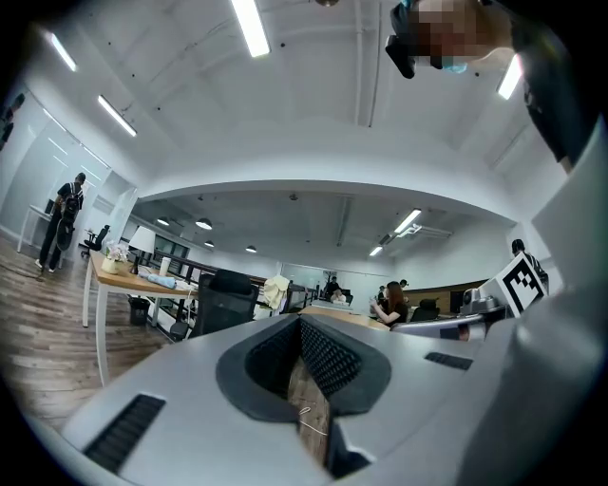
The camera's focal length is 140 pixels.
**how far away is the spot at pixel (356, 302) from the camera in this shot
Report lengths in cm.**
About 558.3 cm from the camera.

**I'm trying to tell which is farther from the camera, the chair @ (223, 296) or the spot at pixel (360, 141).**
The spot at pixel (360, 141) is the more distant one.

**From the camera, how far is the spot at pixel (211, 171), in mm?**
The depth is 2029 mm.

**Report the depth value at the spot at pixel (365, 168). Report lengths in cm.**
Its depth is about 153.5 cm.

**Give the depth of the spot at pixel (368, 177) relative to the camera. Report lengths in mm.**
That's 1478 mm.

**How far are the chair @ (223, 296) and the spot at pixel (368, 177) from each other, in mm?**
~1894 mm

